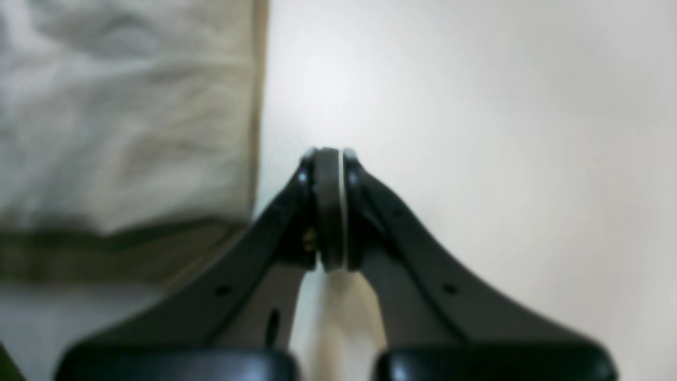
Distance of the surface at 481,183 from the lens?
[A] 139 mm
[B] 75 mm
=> [A] 139 mm
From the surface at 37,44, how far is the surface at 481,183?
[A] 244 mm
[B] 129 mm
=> [A] 244 mm
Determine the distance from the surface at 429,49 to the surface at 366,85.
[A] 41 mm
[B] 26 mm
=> [A] 41 mm
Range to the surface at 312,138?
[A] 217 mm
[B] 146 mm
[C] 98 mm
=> [B] 146 mm
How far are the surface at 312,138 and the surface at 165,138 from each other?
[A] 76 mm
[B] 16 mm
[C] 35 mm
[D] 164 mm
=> [A] 76 mm
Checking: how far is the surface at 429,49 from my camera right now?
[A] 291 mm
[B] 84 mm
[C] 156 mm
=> [C] 156 mm
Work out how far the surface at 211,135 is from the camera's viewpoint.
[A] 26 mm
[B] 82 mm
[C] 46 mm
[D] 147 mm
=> [D] 147 mm
